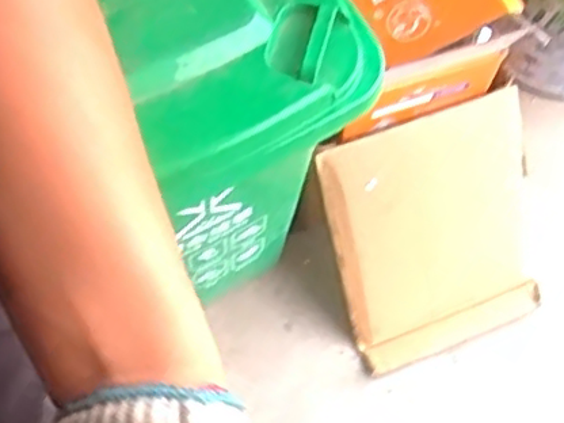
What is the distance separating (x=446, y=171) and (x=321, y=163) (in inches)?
6.06

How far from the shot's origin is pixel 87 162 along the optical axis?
0.293 meters

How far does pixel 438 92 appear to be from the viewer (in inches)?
33.36

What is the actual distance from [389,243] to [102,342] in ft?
2.128

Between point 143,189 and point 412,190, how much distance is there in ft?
2.041

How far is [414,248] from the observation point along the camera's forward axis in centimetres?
90.4

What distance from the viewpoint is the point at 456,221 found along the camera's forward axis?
91.4cm

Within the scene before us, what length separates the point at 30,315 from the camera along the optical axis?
28.5 centimetres

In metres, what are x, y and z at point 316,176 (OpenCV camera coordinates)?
(0.038, -0.038, 0.866)

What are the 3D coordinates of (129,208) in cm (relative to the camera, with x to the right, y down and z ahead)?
(-5.7, -0.1, 29.3)

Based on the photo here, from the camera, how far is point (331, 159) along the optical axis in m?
0.853

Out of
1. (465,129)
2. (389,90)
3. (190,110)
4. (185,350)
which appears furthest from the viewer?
(465,129)

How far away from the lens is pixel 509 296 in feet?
3.146

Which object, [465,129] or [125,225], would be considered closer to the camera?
[125,225]

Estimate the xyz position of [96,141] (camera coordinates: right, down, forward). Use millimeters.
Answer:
(-71, -27, 300)

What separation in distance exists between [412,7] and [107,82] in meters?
0.543

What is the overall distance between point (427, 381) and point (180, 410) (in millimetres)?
724

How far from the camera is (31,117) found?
29.0 centimetres

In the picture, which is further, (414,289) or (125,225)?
(414,289)

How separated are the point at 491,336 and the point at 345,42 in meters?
0.496

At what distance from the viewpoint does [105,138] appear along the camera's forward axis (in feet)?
0.997

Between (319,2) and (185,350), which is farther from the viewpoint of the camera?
(319,2)

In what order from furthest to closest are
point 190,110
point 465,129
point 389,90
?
1. point 465,129
2. point 389,90
3. point 190,110
